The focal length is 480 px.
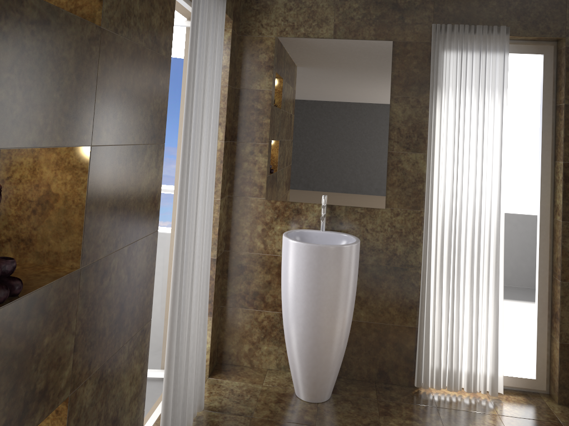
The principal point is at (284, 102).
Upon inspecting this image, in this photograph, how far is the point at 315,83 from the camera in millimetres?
3143

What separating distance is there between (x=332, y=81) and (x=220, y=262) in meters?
1.37

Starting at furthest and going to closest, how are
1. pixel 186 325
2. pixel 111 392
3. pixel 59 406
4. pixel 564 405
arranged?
pixel 564 405 → pixel 186 325 → pixel 111 392 → pixel 59 406

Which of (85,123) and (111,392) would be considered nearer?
(85,123)

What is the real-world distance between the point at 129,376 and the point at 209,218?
92 cm

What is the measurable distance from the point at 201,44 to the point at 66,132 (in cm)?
106

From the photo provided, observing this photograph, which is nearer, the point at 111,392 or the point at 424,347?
the point at 111,392

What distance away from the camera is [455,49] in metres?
3.02

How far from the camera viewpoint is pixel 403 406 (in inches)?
107

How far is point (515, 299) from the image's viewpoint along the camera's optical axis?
484 cm

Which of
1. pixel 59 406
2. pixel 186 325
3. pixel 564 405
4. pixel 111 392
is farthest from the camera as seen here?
pixel 564 405

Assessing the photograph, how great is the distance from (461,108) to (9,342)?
263cm

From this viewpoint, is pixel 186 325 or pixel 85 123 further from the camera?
pixel 186 325

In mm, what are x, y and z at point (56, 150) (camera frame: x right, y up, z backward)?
(-679, -143, -1430)

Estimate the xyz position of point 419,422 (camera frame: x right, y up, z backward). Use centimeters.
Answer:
(72, -171, -257)

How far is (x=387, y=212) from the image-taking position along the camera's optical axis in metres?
3.03

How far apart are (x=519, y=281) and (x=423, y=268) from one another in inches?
122

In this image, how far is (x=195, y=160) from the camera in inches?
89.9

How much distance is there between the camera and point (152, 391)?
2769 millimetres

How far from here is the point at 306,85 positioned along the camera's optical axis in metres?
3.15

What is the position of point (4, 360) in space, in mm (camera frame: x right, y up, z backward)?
(-637, -588, -1094)

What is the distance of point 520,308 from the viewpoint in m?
4.58

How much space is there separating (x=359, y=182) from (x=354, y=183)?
0.03m
